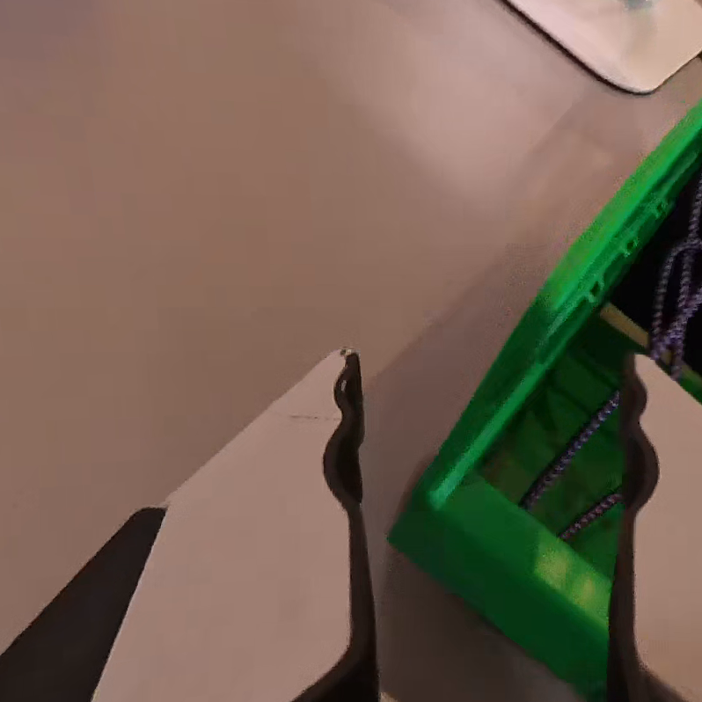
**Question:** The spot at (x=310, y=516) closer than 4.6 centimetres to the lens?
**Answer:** No.

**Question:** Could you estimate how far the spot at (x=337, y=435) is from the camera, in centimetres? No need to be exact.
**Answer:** 11 centimetres.

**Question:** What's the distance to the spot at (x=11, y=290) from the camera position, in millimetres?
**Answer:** 212 millimetres.

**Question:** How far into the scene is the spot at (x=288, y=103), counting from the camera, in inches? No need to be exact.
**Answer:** 11 inches.

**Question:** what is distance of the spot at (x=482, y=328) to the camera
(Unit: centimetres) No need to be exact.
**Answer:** 25 centimetres.

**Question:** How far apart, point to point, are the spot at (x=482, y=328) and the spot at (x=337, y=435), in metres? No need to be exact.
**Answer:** 0.15 metres.

